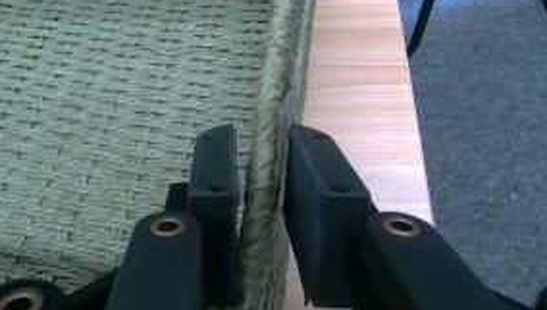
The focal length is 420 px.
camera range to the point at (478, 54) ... 1118mm
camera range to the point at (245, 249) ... 89mm
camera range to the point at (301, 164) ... 92mm
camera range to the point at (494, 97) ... 1052mm
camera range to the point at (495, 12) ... 1189mm
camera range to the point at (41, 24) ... 278mm
